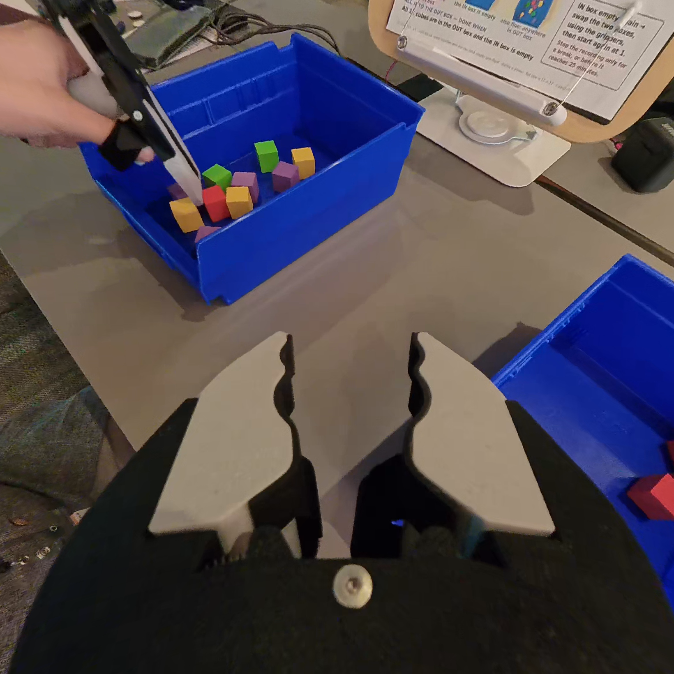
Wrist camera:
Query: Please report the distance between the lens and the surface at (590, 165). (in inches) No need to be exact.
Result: 19 inches
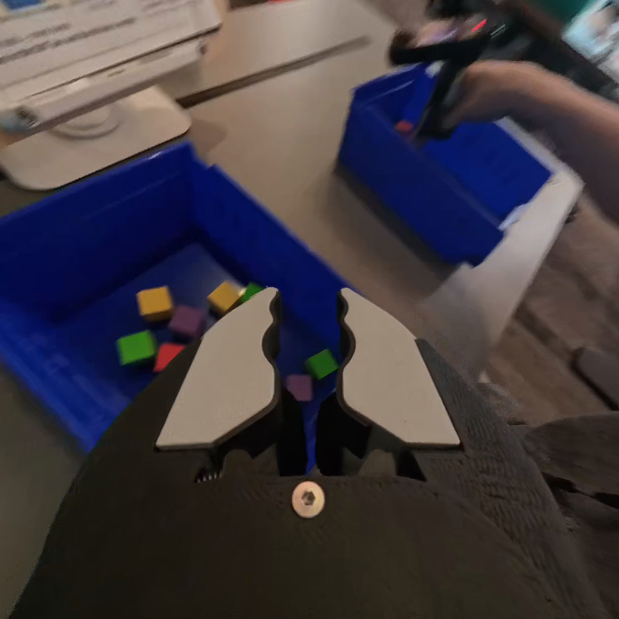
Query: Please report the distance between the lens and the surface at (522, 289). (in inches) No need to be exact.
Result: 18 inches
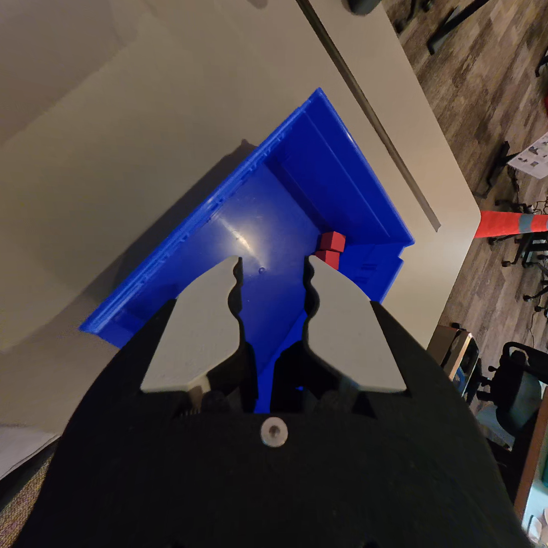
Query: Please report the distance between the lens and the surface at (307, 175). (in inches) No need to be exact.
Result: 12 inches
